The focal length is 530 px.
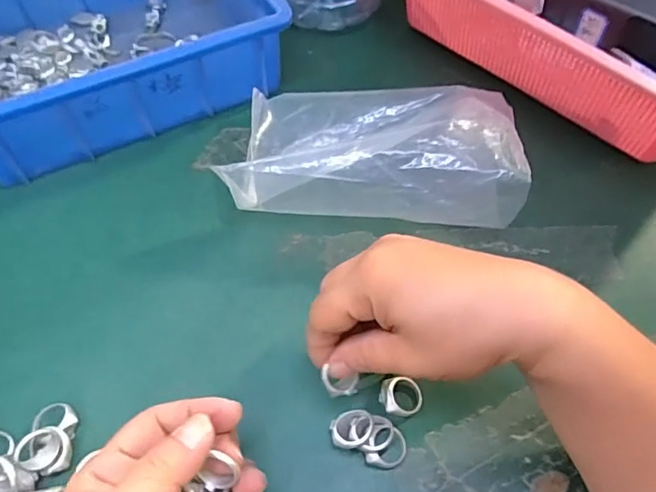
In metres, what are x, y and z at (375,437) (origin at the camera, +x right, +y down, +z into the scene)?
(0.026, 0.105, 0.287)

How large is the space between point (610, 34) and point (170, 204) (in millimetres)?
368

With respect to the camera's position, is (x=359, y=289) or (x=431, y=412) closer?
(x=359, y=289)

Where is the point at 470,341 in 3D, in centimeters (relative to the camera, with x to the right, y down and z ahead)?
(6.1, 4.1, 22.5)

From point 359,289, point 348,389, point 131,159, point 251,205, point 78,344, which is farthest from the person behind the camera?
point 131,159

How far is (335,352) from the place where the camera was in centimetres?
27.3

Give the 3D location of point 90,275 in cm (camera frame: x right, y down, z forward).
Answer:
(-15.2, 1.9, 34.0)

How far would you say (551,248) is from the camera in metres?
0.359

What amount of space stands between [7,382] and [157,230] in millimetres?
124

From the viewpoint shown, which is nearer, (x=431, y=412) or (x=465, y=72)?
(x=431, y=412)

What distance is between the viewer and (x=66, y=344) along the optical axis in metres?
0.317

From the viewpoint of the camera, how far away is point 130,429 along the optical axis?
23.9 centimetres

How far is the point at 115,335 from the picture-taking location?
320 millimetres

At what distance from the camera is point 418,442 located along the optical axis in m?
0.295

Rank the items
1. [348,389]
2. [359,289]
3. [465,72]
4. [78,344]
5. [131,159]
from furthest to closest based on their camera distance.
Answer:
[465,72], [131,159], [78,344], [348,389], [359,289]

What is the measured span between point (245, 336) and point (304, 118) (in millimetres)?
169

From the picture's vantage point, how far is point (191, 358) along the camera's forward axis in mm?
313

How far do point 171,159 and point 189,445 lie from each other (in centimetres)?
24.1

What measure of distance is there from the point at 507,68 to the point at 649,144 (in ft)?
0.394

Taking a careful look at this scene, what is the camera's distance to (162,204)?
37.2 centimetres

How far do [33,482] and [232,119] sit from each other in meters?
0.275

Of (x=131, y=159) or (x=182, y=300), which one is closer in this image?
(x=182, y=300)

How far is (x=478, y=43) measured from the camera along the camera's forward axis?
0.429 metres
